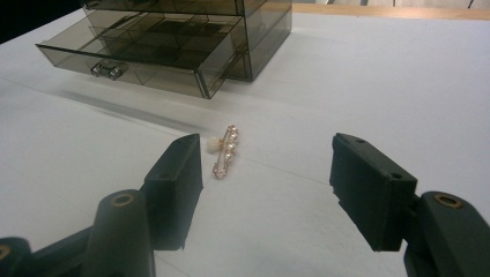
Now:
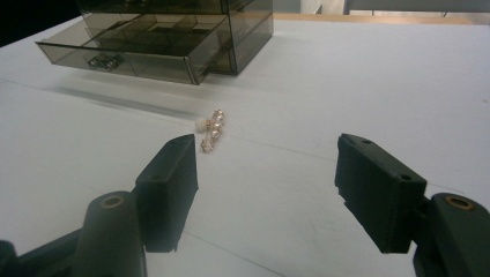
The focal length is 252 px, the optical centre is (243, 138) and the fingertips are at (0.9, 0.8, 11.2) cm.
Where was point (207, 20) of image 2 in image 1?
[220, 18]
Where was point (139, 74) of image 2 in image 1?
[145, 83]
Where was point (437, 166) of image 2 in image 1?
out of view
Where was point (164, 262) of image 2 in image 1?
out of view
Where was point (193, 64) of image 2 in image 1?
[204, 75]
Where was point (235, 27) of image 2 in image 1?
[251, 28]
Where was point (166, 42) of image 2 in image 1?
[175, 44]
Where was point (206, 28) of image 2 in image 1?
[220, 23]
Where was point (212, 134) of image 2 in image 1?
[225, 158]
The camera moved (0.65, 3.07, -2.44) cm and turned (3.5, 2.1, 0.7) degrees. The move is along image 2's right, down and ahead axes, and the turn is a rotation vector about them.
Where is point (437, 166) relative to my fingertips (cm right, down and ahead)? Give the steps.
Same point in image 1: out of view, so can't triangulate
Depth by eye ~ 17.5 cm
Right of the camera = (x - centre x) * depth / focal length = (437 - 243) * 17.5 / 252 = 13.5 cm
Down from the camera = (y - centre y) * depth / focal length = (166 - 138) * 17.5 / 252 = 1.9 cm
From the fingertips = (right, down, depth) - fingertips = (13.5, 1.9, 17.5) - (0.9, 0.8, 11.2) = (12.6, 1.1, 6.3) cm
Is that point where the fingertips would close? no
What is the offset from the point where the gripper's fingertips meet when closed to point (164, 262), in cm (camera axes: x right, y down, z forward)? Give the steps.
Same point in image 1: out of view, so can't triangulate
Depth by eye ~ 15.0 cm
Right of the camera ~ -4.8 cm
Down from the camera ~ 7.5 cm
From the fingertips = (right, down, depth) - fingertips = (-4.8, 7.5, 15.0) - (0.9, 0.8, 11.2) = (-5.7, 6.7, 3.8) cm
Is that point where the fingertips would close? no
